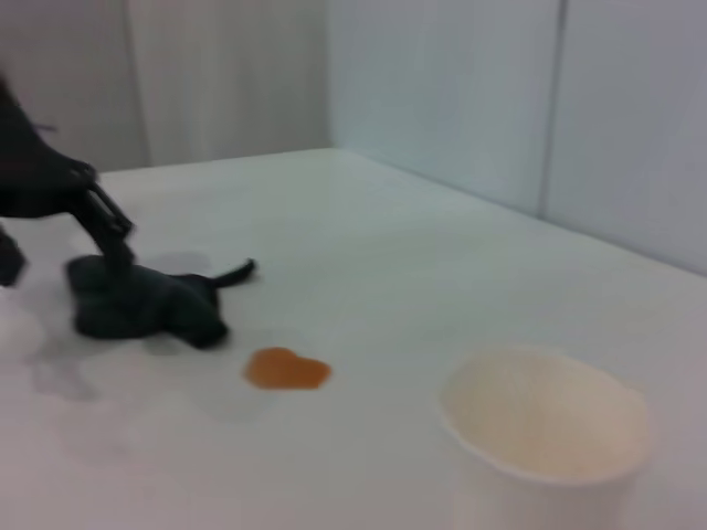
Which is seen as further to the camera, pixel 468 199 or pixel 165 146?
pixel 165 146

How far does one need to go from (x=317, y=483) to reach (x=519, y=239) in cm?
38.3

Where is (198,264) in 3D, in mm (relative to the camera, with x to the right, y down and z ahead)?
(-135, -2, 555)

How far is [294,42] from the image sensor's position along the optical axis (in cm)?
126.8

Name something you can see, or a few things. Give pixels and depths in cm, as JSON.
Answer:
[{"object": "rag", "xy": [145, 310], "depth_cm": 43.1}]

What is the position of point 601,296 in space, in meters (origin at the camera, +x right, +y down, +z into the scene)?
(0.186, 0.023, 0.519)

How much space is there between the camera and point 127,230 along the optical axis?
430mm

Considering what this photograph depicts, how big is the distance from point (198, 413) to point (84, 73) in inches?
63.09

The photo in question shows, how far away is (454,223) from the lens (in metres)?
0.669

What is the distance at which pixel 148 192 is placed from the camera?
73.6 centimetres

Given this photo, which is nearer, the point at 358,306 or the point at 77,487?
the point at 77,487

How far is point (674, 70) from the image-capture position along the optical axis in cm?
52.9

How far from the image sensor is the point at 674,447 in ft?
1.143

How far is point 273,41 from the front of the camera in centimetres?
131.3

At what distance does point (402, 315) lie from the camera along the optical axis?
18.87 inches

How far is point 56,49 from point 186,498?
66.02 inches

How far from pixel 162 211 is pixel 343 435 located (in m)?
0.407

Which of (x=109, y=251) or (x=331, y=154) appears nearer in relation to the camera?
(x=109, y=251)
